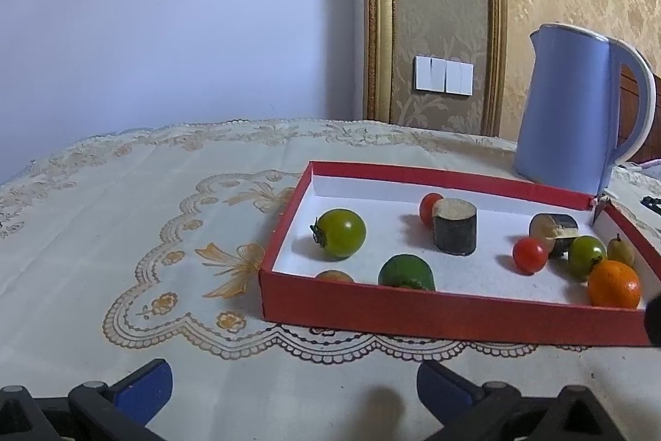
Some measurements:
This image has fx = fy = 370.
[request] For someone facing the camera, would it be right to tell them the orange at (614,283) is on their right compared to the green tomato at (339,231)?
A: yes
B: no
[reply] B: no
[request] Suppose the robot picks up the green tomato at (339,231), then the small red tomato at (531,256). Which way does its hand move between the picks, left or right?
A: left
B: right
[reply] B: right
